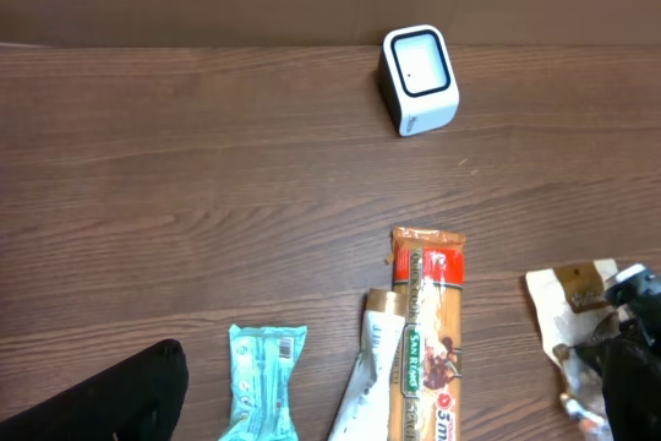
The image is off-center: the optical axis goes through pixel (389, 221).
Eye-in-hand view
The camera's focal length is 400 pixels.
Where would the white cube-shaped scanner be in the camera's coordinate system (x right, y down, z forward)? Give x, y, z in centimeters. (3.9, -18.3, 53.1)
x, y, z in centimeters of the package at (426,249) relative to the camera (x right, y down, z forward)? (4.8, 3.4, 50.4)
